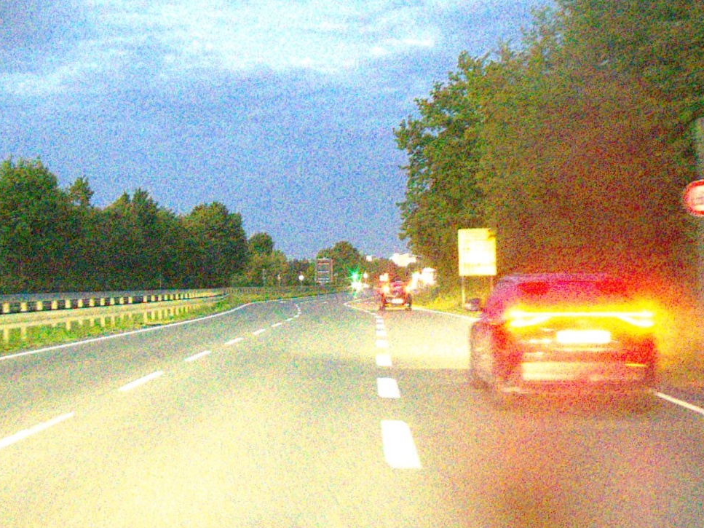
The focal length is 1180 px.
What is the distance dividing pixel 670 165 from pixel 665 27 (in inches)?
175

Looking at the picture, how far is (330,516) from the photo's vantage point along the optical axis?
764 cm

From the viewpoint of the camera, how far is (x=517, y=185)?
175 ft

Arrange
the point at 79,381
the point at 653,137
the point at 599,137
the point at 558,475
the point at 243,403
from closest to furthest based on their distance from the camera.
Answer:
the point at 558,475 → the point at 243,403 → the point at 79,381 → the point at 599,137 → the point at 653,137

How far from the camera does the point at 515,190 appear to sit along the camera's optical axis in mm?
55344

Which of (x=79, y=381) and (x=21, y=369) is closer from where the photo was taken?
(x=79, y=381)

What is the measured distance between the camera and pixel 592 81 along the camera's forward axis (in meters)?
43.9

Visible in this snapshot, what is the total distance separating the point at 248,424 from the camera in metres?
12.3

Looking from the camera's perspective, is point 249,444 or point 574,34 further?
point 574,34

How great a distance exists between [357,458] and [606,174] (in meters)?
32.5

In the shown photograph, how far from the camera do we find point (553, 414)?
13.8m

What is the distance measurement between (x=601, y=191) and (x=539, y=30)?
10643 mm

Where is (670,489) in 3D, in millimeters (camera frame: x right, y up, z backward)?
(2296, -1562, -8833)

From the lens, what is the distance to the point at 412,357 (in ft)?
78.0

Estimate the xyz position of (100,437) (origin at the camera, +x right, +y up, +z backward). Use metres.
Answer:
(-2.42, -1.59, -11.14)

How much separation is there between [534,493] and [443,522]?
1389 millimetres

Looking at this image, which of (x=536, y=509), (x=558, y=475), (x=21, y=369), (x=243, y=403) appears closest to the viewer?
(x=536, y=509)

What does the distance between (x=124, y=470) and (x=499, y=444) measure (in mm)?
3735

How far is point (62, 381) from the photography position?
1717 centimetres

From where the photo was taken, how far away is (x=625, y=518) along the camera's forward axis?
787 cm

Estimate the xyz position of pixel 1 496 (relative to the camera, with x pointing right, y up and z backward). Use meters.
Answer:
(-2.47, -1.56, -8.10)

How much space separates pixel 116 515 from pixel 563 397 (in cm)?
684

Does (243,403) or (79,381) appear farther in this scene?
(79,381)
